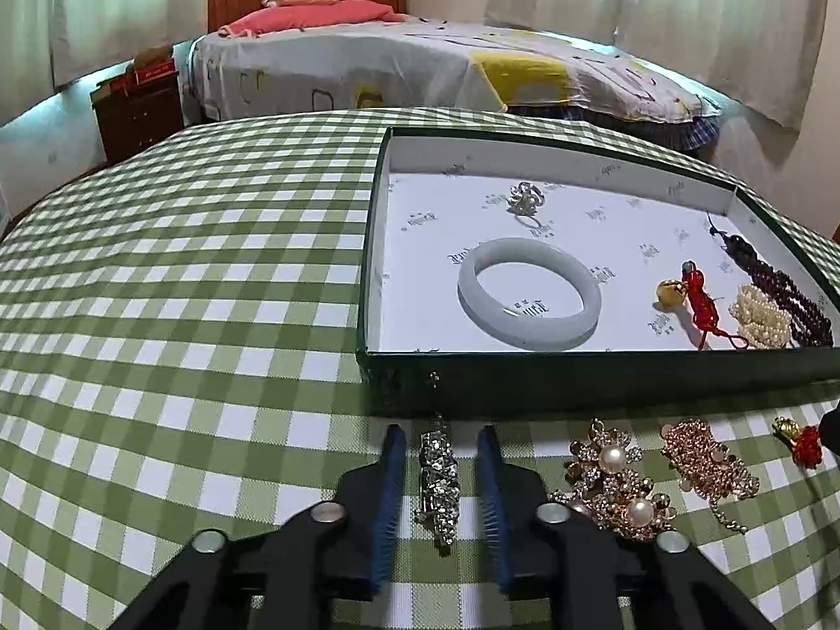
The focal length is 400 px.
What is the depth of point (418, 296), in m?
0.178
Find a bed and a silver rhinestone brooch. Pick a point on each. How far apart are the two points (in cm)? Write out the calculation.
Bed: at (442, 62), depth ≈ 45.9 cm
Silver rhinestone brooch: at (438, 485), depth ≈ 11.6 cm
Difference across the image ≈ 43.9 cm
Depth difference = 45.9 - 11.6 = 34.3 cm
Straight-line distance = √(difference across the image² + depth difference²) = √(43.9² + 34.3²) = 55.7 cm
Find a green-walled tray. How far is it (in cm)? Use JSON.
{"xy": [570, 376], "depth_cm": 12.2}
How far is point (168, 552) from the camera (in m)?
0.091
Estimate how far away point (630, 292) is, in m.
0.196
